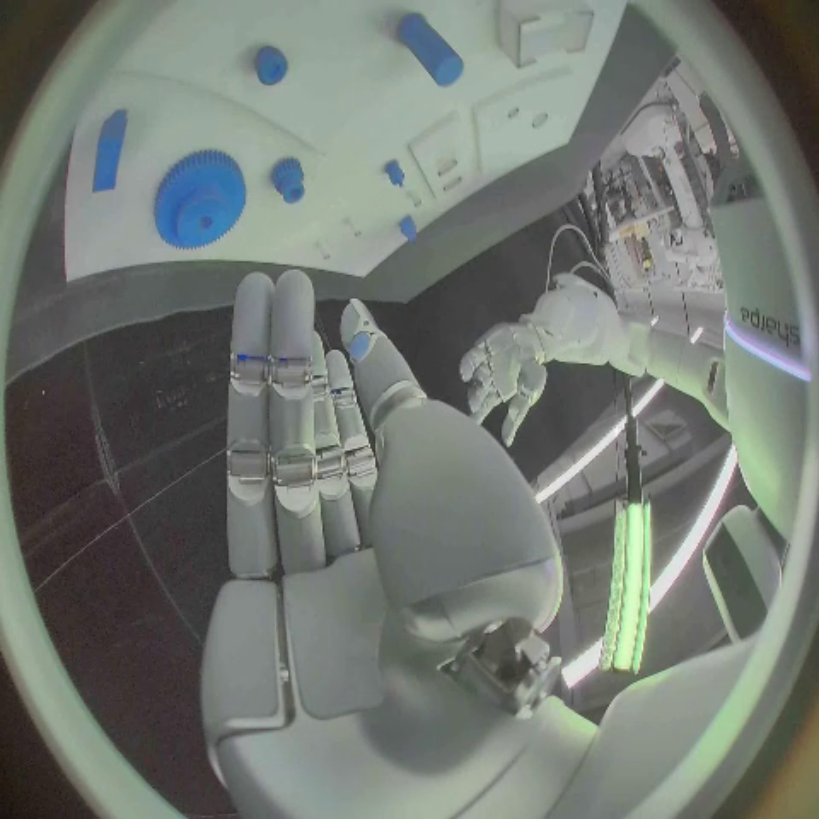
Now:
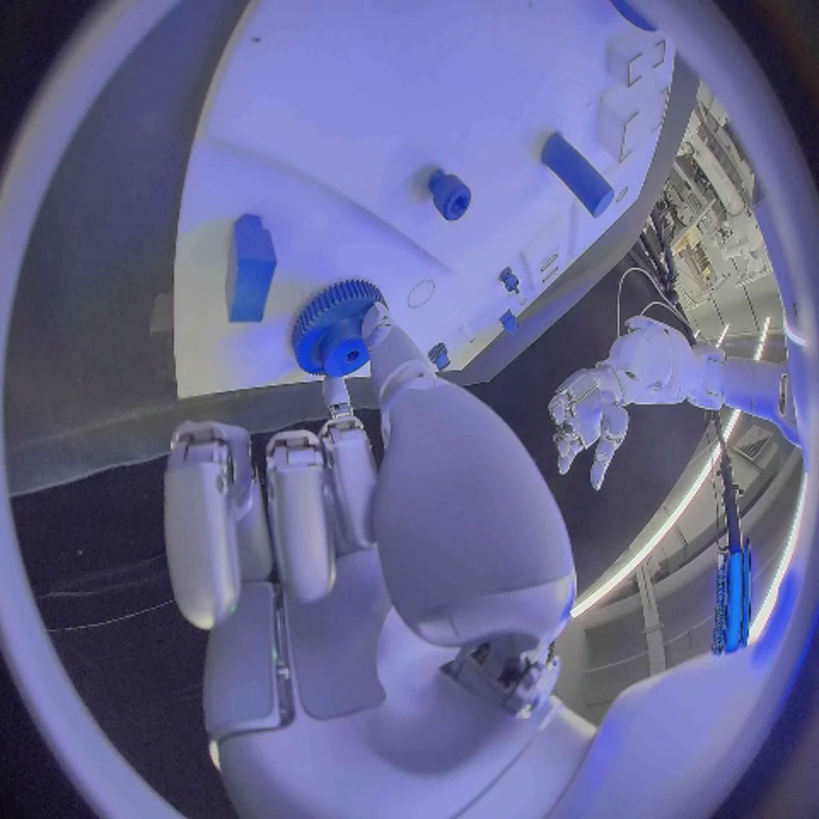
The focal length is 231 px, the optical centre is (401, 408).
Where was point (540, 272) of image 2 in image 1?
[437, 175]
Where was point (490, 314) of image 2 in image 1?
[381, 212]
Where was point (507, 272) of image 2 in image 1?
[392, 164]
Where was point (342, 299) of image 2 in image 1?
[190, 168]
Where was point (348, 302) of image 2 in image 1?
[196, 170]
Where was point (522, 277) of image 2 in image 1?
[415, 176]
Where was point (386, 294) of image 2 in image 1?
[243, 165]
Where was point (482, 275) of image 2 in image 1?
[359, 162]
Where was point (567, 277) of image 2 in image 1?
[481, 200]
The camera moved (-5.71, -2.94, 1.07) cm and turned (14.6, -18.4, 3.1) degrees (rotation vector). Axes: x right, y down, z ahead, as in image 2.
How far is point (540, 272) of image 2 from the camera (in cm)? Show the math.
Same point in image 1: (437, 175)
Lens distortion: too large to triangulate
Depth ~ 21.7 cm
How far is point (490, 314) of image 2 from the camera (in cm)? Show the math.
Same point in image 1: (381, 212)
Lens distortion: too large to triangulate
Depth ~ 26.7 cm
